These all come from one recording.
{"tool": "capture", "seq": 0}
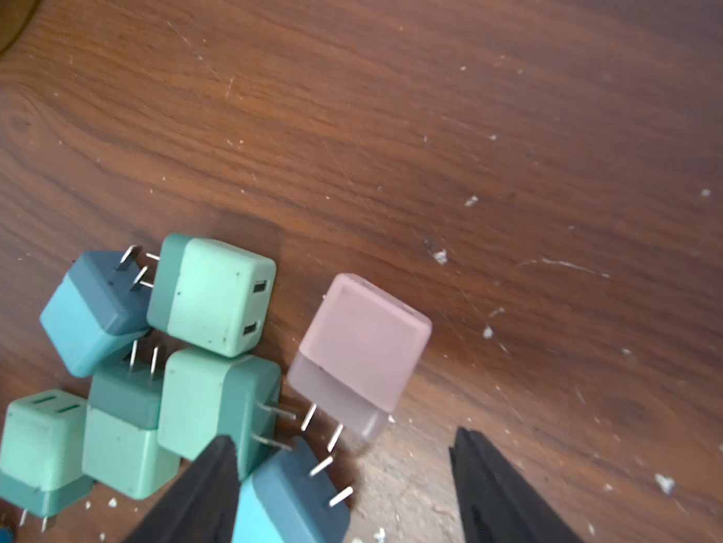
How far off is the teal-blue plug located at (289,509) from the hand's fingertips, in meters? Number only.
0.059
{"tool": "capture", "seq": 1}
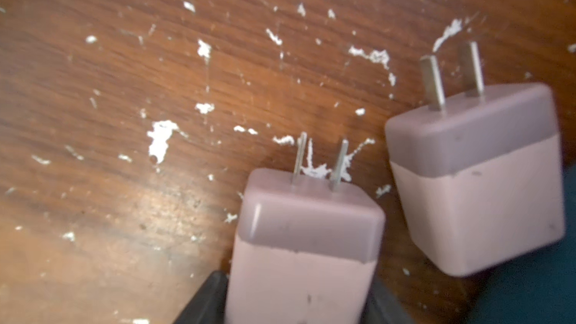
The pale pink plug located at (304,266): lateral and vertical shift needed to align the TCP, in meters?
0.006 right; 0.023 up
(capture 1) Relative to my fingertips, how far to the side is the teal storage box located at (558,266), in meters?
0.082 right
